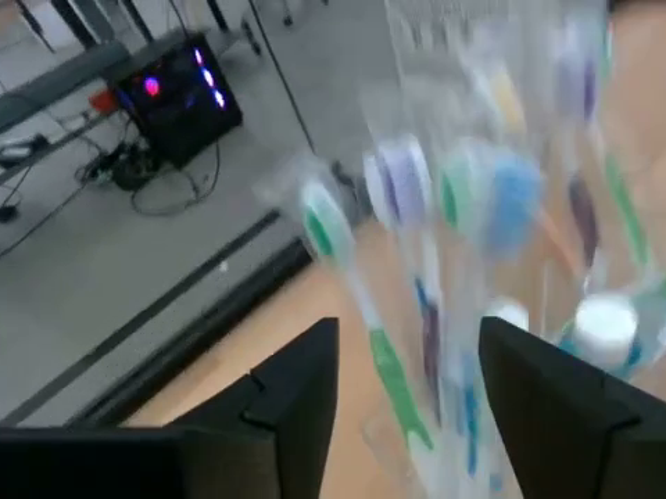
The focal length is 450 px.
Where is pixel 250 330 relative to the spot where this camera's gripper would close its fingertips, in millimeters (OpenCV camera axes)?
(-81, 42, 241)

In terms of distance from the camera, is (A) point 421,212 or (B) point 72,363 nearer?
(A) point 421,212

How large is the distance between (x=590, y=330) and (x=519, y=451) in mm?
109

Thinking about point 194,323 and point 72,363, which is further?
point 72,363

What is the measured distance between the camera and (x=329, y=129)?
214.8cm

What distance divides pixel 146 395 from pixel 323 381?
29.1 cm

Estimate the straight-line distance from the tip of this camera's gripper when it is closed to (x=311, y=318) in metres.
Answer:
0.235

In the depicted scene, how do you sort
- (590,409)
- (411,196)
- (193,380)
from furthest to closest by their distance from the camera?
(193,380) → (411,196) → (590,409)

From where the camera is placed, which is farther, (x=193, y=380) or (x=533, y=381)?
(x=193, y=380)

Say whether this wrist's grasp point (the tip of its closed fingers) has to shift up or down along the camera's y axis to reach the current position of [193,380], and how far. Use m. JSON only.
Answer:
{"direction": "down", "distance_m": 0.075}

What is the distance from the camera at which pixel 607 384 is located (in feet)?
0.220

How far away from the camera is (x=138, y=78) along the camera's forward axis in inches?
82.88

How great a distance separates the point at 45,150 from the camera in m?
2.352

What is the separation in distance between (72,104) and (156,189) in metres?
0.693

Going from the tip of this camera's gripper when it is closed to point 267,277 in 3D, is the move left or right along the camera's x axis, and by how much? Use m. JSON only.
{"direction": "left", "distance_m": 0.069}

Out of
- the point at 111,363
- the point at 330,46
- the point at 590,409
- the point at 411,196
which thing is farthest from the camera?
the point at 330,46

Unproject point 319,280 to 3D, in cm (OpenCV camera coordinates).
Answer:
(-1.0, 2.5, 36.1)

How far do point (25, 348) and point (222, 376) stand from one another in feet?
5.937

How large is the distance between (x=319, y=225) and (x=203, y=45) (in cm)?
235.6

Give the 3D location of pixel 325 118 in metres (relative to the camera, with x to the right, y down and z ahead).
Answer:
(-0.034, -0.644, 2.222)

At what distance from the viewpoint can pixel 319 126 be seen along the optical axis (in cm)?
218.4

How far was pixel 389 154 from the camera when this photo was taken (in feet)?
0.529

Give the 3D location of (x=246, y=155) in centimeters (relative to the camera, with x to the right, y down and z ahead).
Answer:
(-41.4, -45.2, 220.8)

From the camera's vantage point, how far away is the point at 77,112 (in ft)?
8.046

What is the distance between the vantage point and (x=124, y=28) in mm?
2590

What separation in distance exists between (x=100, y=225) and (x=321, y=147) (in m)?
1.100

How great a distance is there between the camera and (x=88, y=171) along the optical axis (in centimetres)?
253.4
